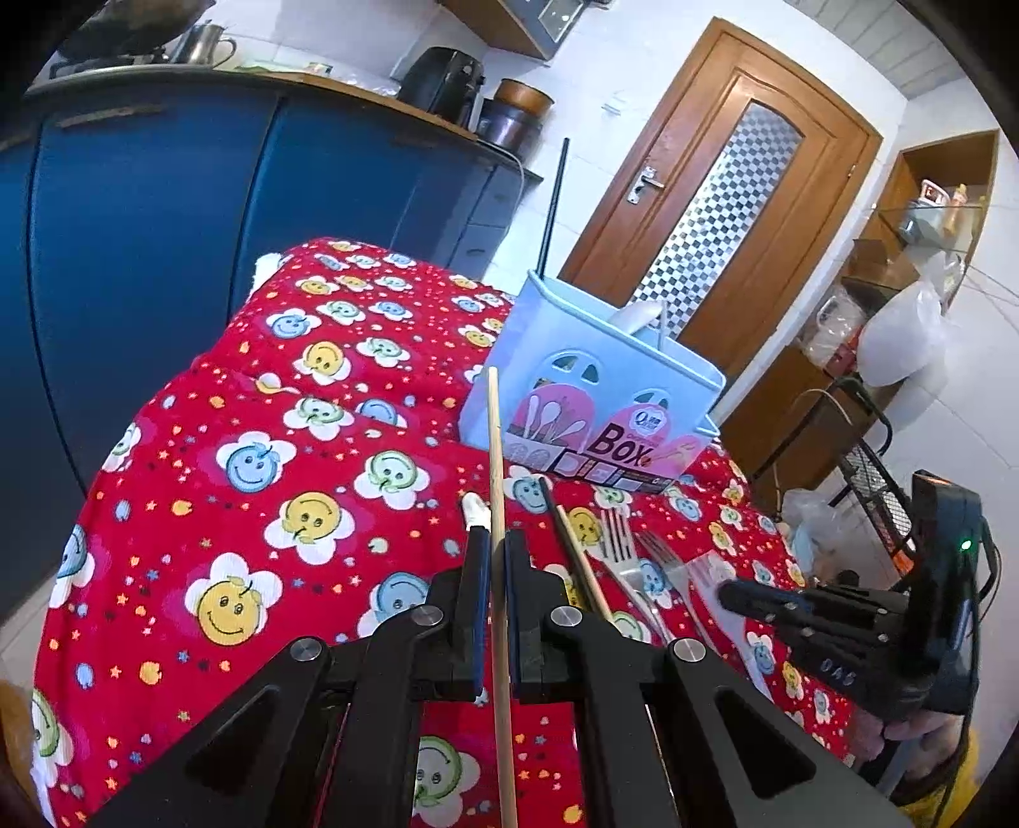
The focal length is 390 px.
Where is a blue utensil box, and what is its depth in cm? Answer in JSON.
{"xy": [599, 408], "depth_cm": 23.8}
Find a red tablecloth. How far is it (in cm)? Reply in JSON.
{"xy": [242, 485], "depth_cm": 15.3}
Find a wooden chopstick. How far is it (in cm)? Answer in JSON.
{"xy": [497, 510], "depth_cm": 13.4}
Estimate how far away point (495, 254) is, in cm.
157.1
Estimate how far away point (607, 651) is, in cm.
6.8
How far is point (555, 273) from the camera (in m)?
1.529
